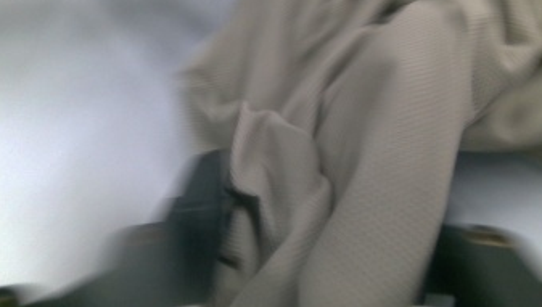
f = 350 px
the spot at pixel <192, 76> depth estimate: 0.154 meters.
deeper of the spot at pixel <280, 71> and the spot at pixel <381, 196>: The spot at pixel <280, 71>.
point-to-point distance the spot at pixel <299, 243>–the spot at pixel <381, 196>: 0.024 meters.
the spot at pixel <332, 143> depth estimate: 0.104 meters.
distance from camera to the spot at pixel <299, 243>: 0.088 meters.
